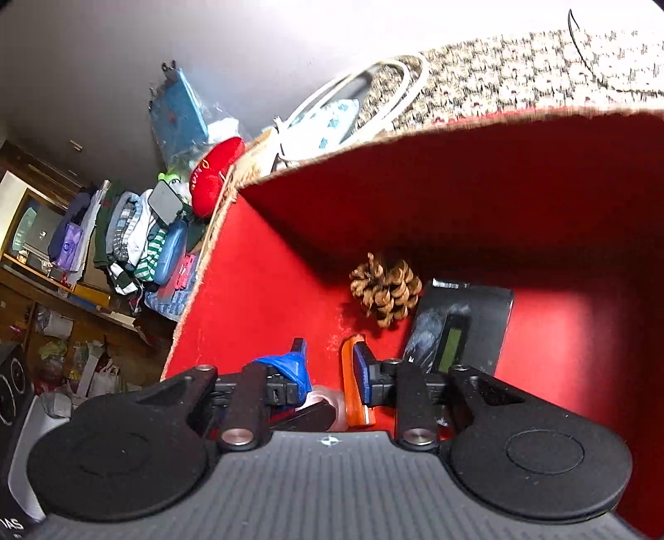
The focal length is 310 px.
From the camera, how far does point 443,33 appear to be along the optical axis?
1.090 feet

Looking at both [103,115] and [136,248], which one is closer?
[136,248]

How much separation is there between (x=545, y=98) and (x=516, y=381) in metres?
0.27

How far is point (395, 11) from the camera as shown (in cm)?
32.9

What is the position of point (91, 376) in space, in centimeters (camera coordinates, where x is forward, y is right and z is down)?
(146.7, -152.8, 66.4)

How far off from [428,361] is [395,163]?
0.12 m

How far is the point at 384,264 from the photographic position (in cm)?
21.5

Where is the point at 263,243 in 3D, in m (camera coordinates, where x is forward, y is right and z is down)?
(0.232, -0.051, -0.022)

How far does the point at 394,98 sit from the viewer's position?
32.6 centimetres

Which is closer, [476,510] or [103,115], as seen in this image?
[476,510]

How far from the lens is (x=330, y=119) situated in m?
0.45

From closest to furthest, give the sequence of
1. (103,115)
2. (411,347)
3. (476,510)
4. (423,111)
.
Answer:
(476,510)
(411,347)
(423,111)
(103,115)

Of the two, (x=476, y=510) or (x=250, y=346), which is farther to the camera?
(x=250, y=346)

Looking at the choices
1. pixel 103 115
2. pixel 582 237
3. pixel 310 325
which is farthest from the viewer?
pixel 103 115

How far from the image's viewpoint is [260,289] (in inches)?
9.06

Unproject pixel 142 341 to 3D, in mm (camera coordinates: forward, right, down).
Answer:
(2032, -1442, 526)

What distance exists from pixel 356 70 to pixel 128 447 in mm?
571

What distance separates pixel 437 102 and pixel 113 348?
7.954 feet

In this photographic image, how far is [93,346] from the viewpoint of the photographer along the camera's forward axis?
5.569 feet

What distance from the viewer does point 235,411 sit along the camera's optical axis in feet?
0.22

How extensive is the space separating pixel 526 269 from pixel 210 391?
7.90 inches

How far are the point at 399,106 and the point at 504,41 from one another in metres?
0.20

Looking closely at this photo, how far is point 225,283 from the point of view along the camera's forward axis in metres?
0.21
